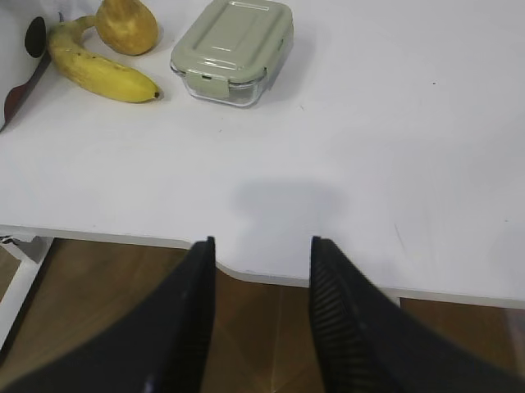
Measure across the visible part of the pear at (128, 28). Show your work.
Real size ~ 7.4 cm
Edges: (95, 28), (159, 28)
Size in the image = 159 - 95 = 64 px
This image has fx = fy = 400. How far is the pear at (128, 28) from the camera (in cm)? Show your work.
Depth = focal length * real size / size in the image = 400 * 7.4 / 64 = 46.2 cm
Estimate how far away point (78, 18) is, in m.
0.53
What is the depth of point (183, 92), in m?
0.47
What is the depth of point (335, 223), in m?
0.36
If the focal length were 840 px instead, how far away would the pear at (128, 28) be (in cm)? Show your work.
Depth = focal length * real size / size in the image = 840 * 7.4 / 64 = 97.1 cm
